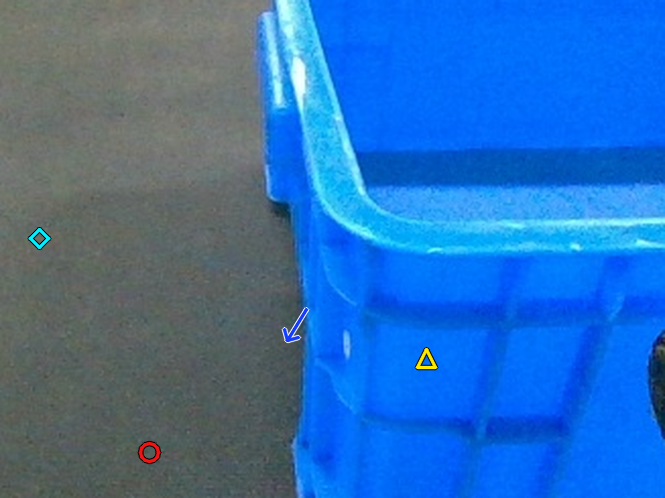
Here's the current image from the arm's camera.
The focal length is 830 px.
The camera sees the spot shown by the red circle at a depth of 36.2 centimetres.
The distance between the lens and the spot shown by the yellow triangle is 24.8 centimetres.
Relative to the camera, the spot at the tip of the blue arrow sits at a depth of 42.5 centimetres.
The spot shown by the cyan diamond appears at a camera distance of 48.0 centimetres.
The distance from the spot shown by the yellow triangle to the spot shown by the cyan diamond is 31.0 centimetres.
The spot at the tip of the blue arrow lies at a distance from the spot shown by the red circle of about 9.6 centimetres.
